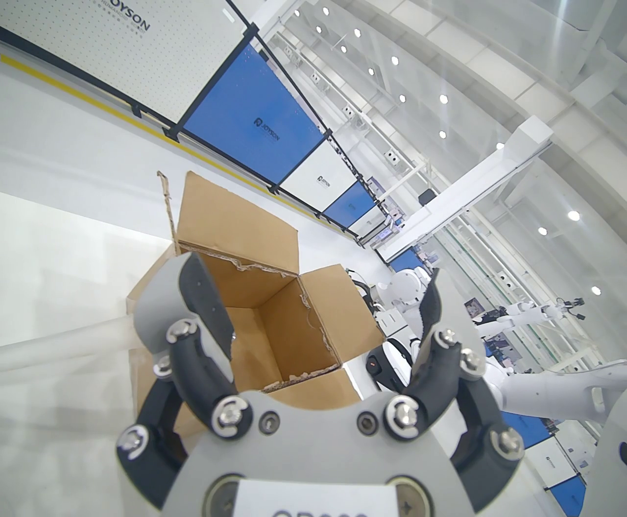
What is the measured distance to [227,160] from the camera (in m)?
2.612

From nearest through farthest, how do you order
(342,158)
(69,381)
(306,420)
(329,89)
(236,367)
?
(306,420), (69,381), (236,367), (342,158), (329,89)

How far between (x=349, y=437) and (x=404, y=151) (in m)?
7.179

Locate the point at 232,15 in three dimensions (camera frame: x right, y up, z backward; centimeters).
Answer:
(-61.7, 176.1, -156.8)

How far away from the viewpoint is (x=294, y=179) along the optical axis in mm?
3168

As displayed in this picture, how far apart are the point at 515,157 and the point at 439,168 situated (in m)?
1.713

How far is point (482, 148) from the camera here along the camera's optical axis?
196.96 inches

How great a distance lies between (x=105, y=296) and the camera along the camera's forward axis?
0.362m

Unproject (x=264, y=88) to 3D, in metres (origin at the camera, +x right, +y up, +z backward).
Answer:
(-0.493, 1.571, -2.091)

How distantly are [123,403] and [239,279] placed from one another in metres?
0.262

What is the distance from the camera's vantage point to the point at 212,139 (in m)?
2.253

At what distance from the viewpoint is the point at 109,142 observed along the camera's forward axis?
145.0 centimetres

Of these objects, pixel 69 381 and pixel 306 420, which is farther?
pixel 69 381

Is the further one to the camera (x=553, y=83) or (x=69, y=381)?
(x=553, y=83)

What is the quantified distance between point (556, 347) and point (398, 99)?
7297 millimetres

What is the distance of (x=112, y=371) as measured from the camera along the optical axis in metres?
0.319

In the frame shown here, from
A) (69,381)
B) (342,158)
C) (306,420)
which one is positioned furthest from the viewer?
(342,158)

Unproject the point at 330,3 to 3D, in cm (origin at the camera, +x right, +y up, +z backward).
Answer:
(30.6, 619.5, -524.5)

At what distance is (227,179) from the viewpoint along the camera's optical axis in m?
2.381

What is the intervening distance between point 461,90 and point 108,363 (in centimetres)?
689.6

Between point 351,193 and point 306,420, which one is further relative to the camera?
point 351,193

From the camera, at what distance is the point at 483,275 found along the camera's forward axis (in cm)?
597.3

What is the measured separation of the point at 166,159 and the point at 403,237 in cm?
497.8
